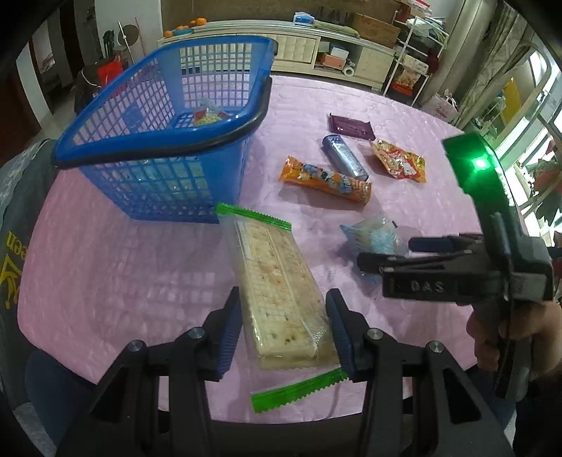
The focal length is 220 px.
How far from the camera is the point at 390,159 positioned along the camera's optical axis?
0.869ft

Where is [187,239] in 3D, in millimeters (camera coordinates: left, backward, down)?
(90, -185, 3)

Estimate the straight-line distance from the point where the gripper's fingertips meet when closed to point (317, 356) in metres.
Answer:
0.05

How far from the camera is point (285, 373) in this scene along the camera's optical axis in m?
0.15

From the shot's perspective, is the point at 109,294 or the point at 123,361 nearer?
the point at 123,361

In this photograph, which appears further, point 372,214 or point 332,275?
point 372,214

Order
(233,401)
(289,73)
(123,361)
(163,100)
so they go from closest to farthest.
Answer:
(123,361) < (233,401) < (163,100) < (289,73)

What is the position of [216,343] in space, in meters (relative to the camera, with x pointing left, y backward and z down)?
(0.026, -0.072, 0.041)

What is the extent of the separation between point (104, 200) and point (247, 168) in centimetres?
18.3

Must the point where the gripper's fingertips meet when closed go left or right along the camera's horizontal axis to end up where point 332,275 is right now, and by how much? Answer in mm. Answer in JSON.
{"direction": "right", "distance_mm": 43}

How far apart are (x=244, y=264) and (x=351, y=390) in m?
0.14

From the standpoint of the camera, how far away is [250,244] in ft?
0.43

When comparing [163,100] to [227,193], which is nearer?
[227,193]

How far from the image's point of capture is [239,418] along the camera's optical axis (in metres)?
0.12

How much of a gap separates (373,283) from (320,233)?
0.07 meters

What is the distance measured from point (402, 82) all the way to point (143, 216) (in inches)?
69.69

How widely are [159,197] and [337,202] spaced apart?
174 mm

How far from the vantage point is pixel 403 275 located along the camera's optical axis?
4.50 inches

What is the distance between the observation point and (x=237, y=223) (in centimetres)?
14.0

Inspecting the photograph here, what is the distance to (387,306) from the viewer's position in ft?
0.59

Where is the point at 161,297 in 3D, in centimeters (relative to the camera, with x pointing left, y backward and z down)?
(10.6, -15.8, 5.3)

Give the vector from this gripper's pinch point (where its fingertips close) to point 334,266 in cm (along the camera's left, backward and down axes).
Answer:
(-4.6, -6.3, -0.7)

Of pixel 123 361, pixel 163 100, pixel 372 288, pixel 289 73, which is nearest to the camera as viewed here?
pixel 123 361

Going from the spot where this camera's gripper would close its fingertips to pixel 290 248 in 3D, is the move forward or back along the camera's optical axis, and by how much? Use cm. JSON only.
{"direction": "forward", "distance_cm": 2.0}

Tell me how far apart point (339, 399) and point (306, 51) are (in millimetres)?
1606

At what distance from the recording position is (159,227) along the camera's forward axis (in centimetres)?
18.6

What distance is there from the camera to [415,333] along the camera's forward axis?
17.2cm
